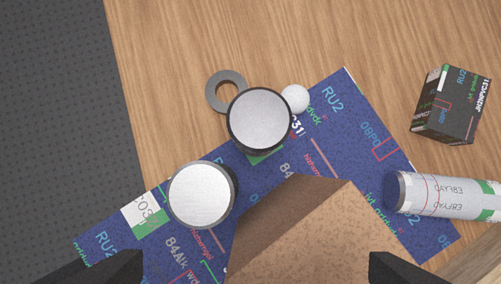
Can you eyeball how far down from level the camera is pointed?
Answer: roughly 85°
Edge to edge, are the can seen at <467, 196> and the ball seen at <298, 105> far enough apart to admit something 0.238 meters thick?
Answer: nope
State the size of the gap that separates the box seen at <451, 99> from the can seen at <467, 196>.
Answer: roughly 0.042 meters
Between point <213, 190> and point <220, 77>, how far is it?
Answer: roughly 0.176 meters
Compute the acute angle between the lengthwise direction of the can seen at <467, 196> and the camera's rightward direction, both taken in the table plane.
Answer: roughly 6°
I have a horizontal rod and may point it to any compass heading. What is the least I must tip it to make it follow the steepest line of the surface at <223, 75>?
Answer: roughly 0°
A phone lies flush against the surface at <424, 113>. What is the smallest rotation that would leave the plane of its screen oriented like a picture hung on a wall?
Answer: roughly 0°
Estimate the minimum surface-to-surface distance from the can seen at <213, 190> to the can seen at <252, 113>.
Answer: roughly 0.027 meters
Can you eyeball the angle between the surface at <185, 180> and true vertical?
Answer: roughly 90°
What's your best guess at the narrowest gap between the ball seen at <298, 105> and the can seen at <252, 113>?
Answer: roughly 0.013 meters
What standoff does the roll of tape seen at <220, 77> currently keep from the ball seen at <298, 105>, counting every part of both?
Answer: roughly 0.042 meters
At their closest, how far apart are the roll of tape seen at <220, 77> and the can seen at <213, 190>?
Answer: roughly 0.066 meters
